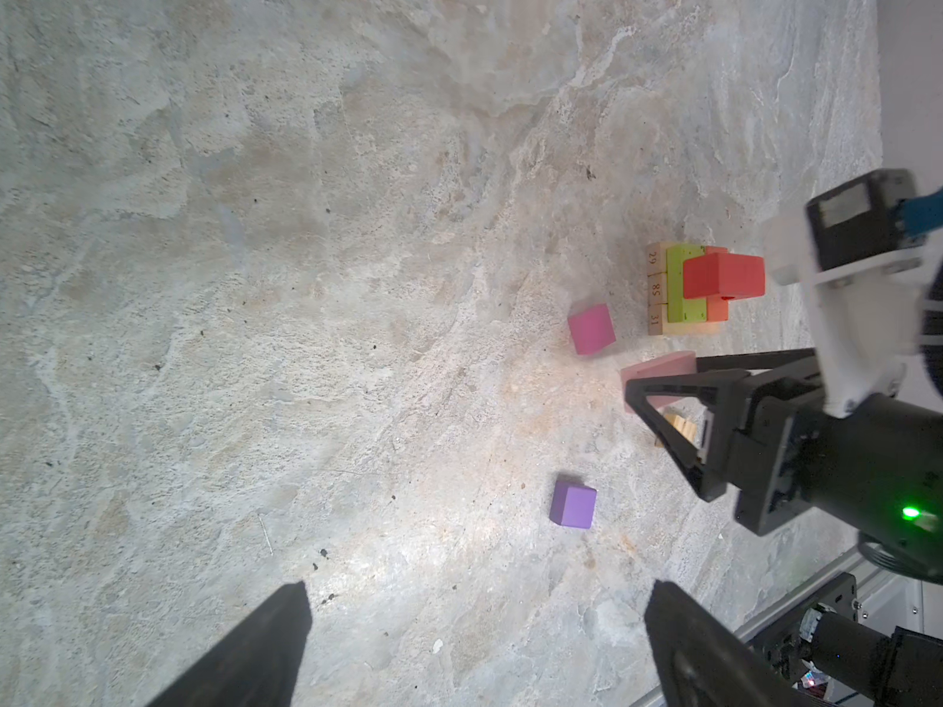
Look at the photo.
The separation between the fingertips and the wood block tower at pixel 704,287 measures thirty centimetres.
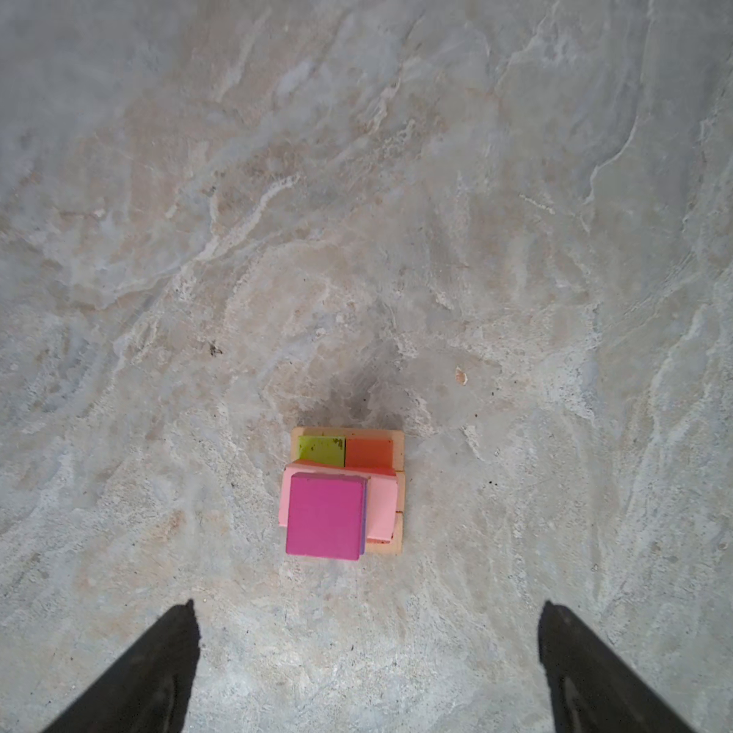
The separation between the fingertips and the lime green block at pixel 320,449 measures seventeen centimetres.
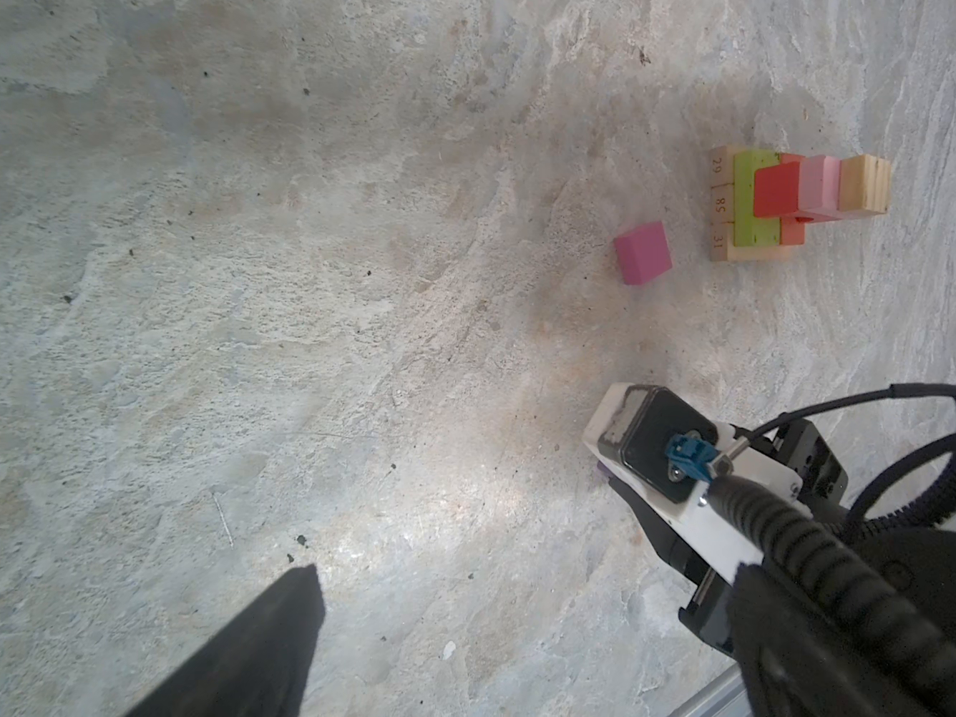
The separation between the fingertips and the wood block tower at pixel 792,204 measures twenty-nine centimetres.
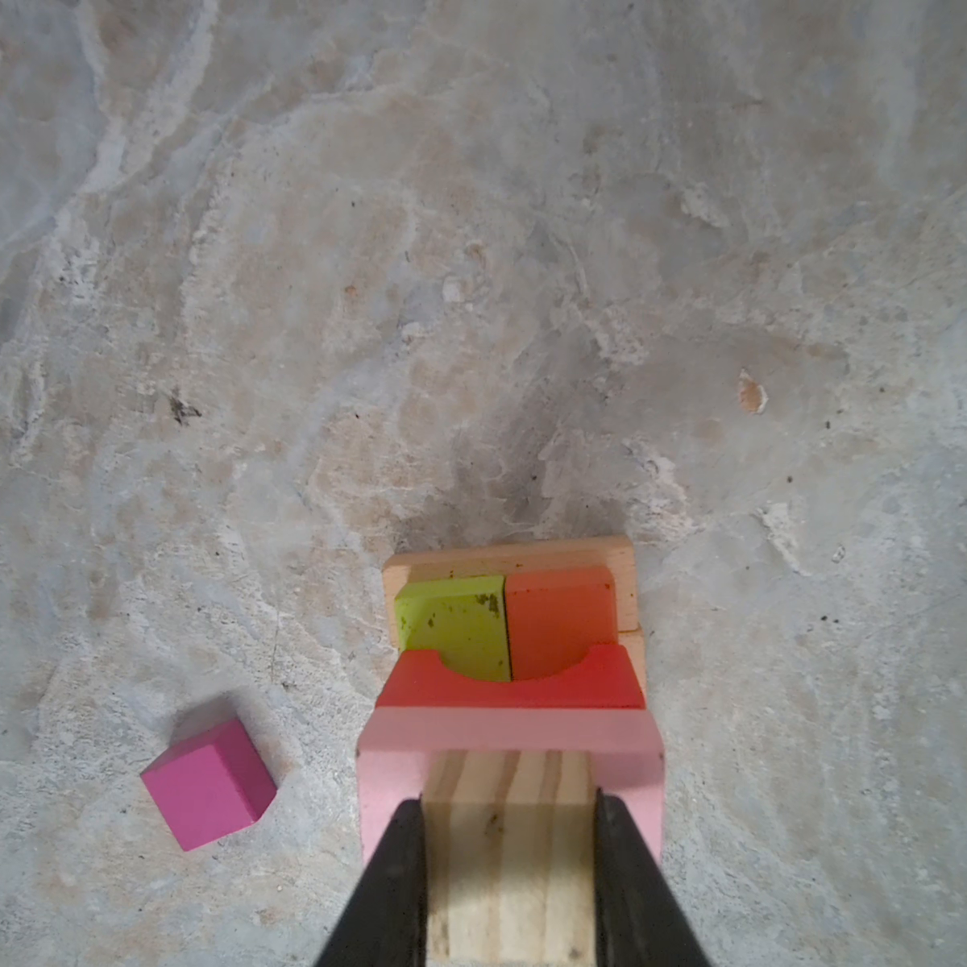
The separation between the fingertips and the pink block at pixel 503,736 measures two centimetres.
